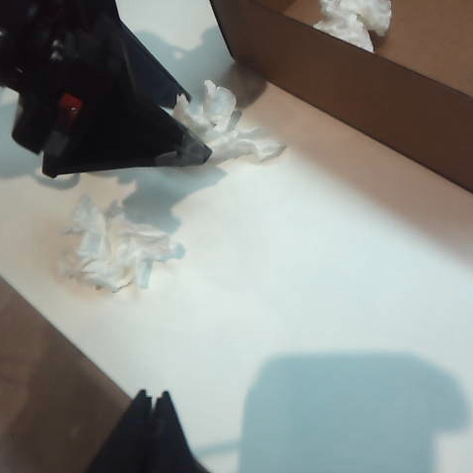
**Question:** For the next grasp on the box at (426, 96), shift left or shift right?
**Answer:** right

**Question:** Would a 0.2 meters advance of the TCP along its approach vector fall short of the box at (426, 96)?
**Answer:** no

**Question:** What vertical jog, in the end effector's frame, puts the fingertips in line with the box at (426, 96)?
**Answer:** up: 0.034 meters

